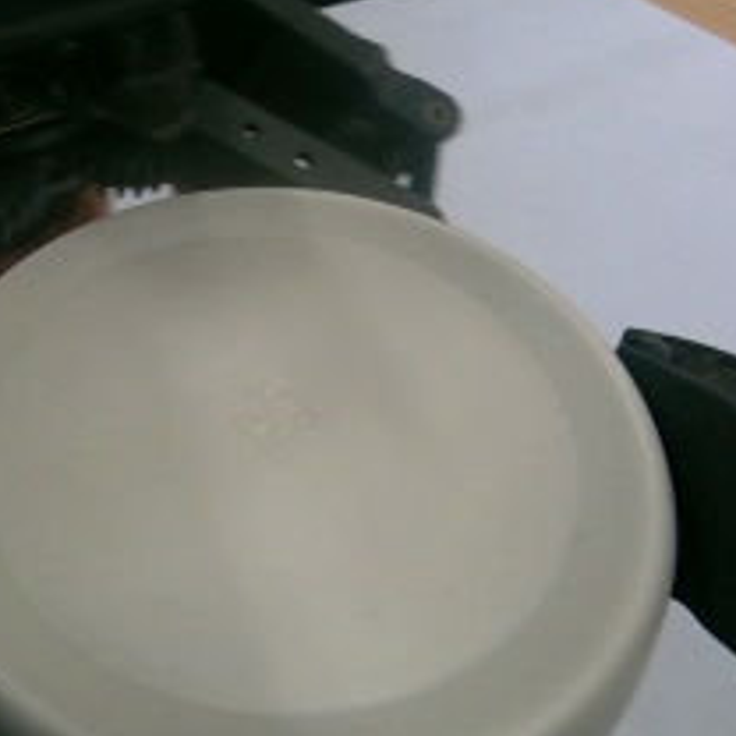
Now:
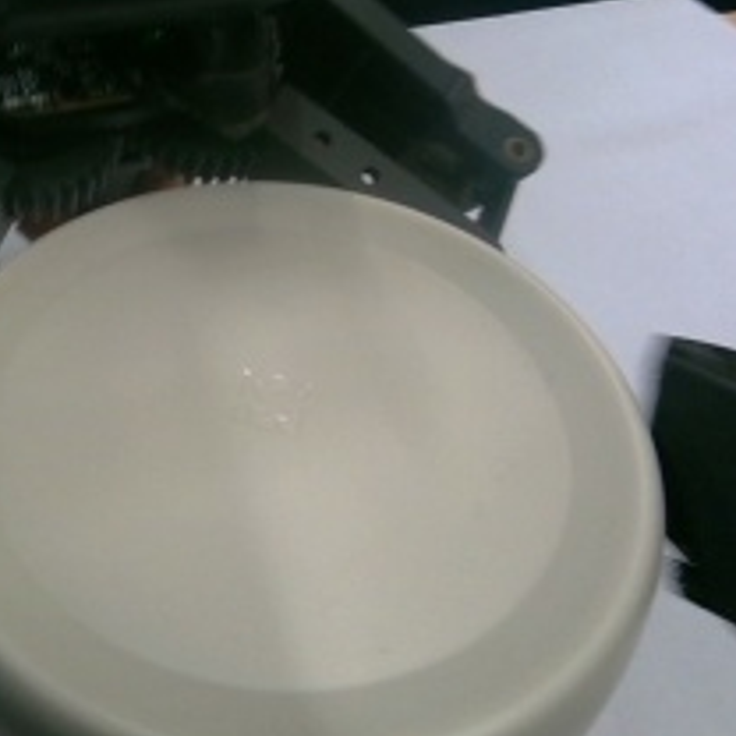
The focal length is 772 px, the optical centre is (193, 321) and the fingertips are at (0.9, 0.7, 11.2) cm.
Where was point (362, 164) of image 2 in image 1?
[295, 150]
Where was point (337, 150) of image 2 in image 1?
[268, 139]
